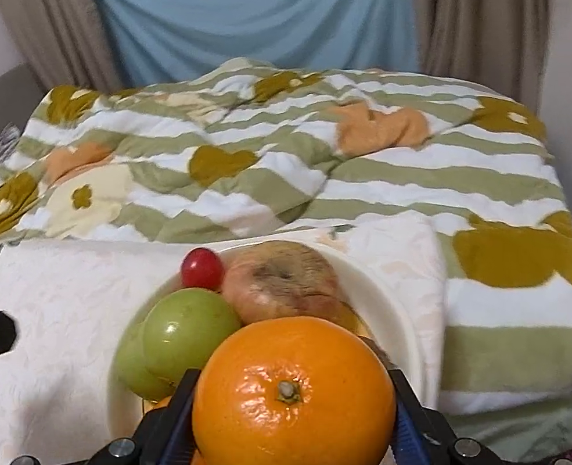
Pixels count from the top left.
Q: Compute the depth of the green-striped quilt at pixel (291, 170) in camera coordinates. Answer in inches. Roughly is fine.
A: 25
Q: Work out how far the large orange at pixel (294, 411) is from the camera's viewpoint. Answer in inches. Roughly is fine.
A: 3
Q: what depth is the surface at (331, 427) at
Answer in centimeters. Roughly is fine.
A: 7
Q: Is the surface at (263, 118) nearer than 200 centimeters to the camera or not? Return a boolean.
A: true
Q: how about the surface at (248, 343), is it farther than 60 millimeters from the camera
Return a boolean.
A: true
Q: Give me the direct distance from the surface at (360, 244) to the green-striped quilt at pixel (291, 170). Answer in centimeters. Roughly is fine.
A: 38
